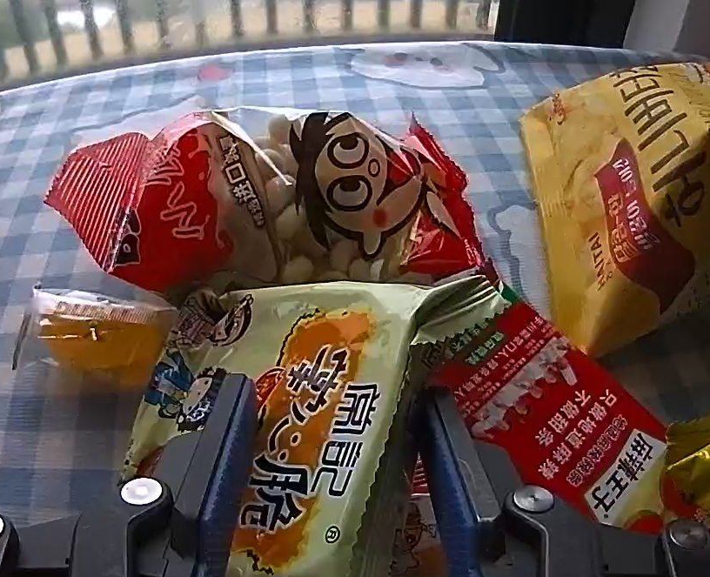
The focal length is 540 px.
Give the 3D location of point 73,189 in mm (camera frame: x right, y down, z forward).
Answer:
(-93, -32, 157)

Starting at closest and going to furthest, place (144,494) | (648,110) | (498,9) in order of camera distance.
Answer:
(144,494)
(648,110)
(498,9)

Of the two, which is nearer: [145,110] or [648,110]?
[648,110]

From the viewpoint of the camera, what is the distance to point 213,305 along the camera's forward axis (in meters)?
0.155

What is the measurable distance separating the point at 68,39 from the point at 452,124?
45.8cm

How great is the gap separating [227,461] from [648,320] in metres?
0.161

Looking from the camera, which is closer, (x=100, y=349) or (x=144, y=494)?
(x=144, y=494)

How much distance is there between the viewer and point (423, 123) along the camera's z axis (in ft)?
0.916

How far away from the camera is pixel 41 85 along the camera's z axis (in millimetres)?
307

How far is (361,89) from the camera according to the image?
300mm

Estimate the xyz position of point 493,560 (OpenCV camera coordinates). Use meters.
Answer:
(0.021, 0.041, 0.072)

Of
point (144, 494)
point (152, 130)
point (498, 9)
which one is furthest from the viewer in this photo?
point (498, 9)

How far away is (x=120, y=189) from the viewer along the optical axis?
15.6cm

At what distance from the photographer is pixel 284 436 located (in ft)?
0.364

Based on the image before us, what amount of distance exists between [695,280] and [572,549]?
0.161m

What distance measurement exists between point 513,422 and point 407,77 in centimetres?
23.1

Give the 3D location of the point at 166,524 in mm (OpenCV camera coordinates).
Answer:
(-29, 37, 74)

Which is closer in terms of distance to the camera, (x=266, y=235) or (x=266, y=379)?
(x=266, y=379)

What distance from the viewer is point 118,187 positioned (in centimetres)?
15.7

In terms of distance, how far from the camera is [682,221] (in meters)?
0.162

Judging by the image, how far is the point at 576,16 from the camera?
19.09 inches

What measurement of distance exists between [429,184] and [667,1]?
1.429ft

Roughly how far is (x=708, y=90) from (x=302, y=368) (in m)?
0.202
